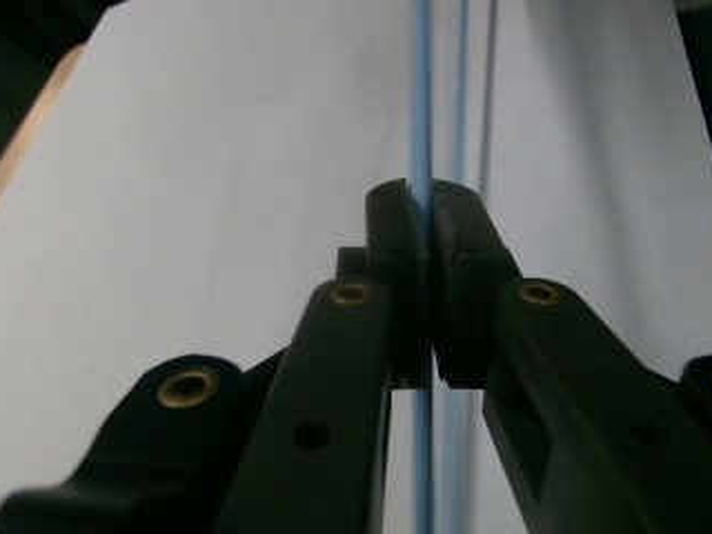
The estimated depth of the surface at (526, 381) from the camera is 0.069 m.
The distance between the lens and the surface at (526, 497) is 0.072 m.
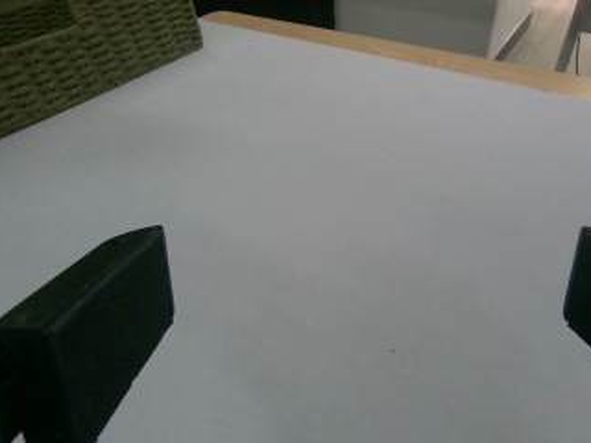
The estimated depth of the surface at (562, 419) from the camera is 0.176 m.
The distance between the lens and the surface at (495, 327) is 0.212 m.
